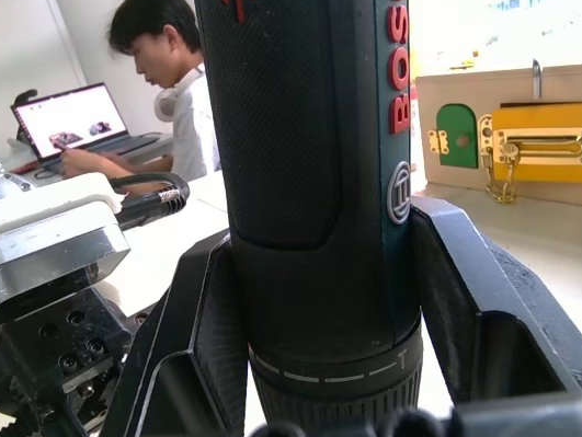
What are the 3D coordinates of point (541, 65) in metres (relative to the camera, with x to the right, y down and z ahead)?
(0.219, -0.134, 0.373)

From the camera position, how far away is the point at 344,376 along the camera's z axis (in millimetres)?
80

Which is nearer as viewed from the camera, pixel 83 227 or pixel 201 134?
pixel 83 227

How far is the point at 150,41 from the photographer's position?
3.304ft

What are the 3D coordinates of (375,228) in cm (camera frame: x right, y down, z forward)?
(1.4, 0.2, 7.0)

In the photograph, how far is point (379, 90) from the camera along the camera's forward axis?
0.064 metres

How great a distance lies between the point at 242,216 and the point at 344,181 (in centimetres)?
1.9

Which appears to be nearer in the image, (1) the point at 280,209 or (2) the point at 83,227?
(1) the point at 280,209

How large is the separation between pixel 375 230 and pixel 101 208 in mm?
104

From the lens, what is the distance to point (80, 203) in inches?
5.42

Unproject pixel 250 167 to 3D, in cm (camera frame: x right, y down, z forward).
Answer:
(-0.7, -0.8, 6.9)

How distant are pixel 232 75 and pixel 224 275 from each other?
36mm

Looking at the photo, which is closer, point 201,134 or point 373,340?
point 373,340

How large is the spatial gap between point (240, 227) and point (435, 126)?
450 millimetres

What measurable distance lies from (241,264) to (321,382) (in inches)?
1.06

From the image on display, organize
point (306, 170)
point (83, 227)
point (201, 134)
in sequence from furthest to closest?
point (201, 134) → point (83, 227) → point (306, 170)

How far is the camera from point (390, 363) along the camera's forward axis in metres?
0.081

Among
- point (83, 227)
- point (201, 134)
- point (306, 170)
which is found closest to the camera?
point (306, 170)

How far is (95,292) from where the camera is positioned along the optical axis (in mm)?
164

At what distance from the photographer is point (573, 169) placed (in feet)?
1.268

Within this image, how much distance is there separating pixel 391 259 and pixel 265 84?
0.036 m

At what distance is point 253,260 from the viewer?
0.250ft

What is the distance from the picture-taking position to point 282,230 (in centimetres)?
7.1
